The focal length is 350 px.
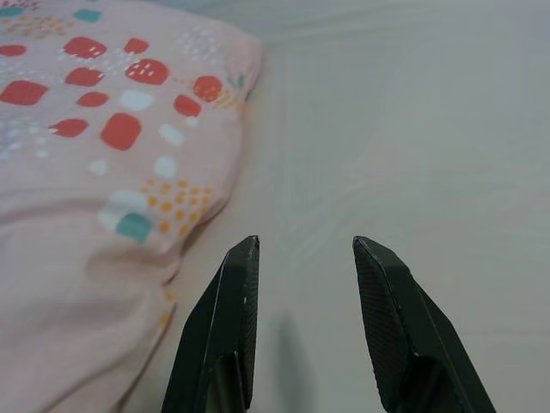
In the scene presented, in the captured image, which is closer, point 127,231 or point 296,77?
point 127,231

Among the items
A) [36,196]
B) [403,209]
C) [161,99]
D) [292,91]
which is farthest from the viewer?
[292,91]

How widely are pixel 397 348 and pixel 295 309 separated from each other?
0.155 m

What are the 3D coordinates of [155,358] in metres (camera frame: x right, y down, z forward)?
(-0.074, 0.093, 0.211)

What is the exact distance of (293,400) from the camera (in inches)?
7.41

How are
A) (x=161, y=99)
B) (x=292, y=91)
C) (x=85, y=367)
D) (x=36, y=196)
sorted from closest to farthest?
(x=85, y=367), (x=36, y=196), (x=161, y=99), (x=292, y=91)

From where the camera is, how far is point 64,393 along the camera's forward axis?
6.39 inches

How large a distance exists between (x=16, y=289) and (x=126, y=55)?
0.241 metres

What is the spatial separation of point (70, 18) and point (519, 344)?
448 millimetres

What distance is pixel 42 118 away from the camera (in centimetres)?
24.6

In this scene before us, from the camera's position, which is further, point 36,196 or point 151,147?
point 151,147

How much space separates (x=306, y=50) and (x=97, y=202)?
384 mm

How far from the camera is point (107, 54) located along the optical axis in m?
0.321

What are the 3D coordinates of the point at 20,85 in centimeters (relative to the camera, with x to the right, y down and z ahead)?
(-19.7, -8.9, 26.8)

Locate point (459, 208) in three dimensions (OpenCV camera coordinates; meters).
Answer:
(0.126, 0.004, 0.247)

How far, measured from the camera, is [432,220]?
24.6cm

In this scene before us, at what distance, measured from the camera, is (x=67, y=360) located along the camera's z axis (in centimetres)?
16.7

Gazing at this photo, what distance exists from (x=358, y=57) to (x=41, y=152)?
368 mm

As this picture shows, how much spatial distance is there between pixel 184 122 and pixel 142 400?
0.212m

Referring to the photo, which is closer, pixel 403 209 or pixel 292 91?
pixel 403 209

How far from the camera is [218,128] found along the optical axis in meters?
0.331

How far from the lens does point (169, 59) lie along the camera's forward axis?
35.1 cm

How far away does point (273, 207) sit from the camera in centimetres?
29.1
